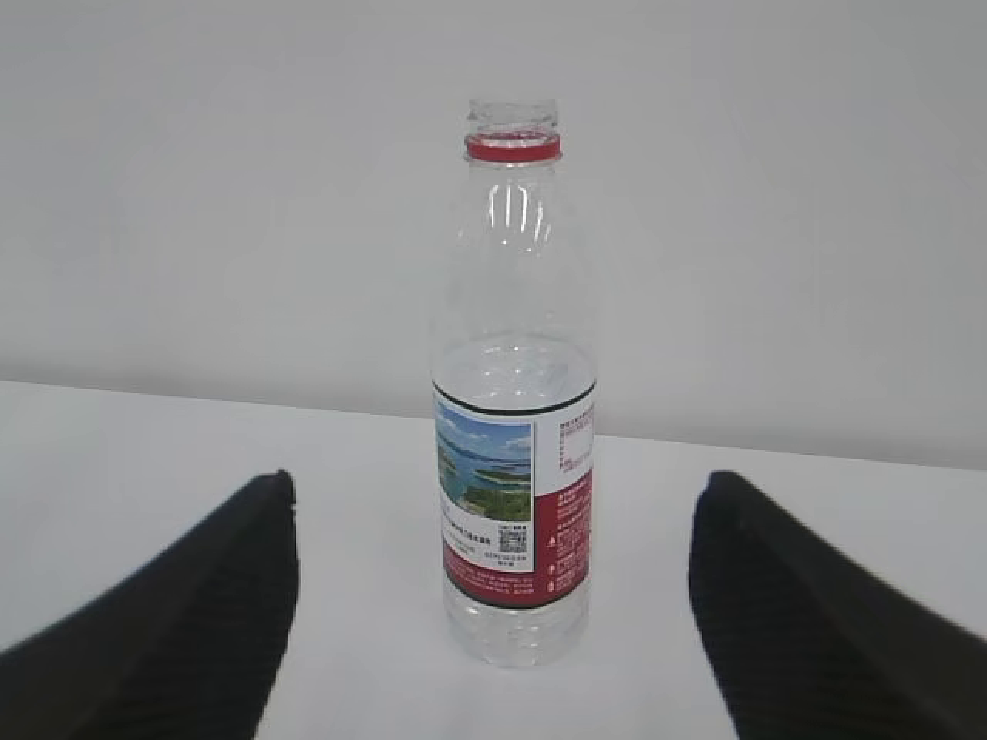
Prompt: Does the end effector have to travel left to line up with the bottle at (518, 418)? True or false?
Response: false

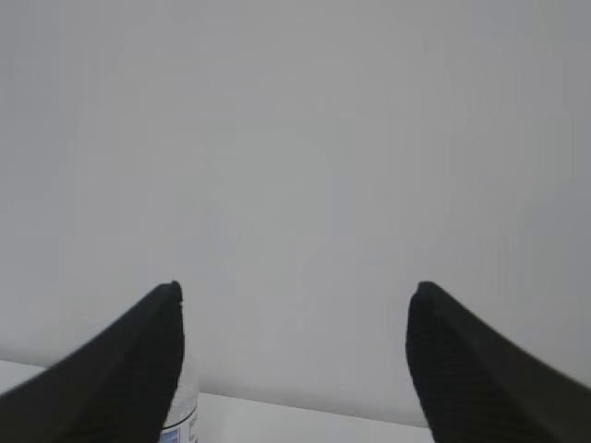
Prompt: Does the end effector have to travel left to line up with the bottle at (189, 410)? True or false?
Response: true

